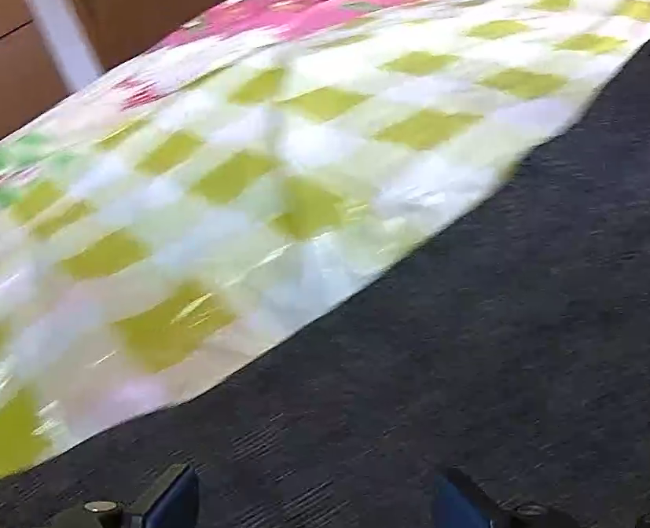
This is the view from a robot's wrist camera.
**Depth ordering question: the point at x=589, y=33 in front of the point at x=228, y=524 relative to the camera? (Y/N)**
N

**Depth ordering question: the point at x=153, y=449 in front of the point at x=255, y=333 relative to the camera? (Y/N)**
Y

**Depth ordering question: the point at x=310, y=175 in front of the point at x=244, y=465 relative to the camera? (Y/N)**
N

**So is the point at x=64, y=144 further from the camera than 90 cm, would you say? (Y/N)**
N

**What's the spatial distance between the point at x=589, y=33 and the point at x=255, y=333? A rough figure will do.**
~43 cm

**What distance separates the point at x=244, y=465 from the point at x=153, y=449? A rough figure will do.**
~4 cm

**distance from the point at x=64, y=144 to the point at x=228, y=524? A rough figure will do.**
~63 cm

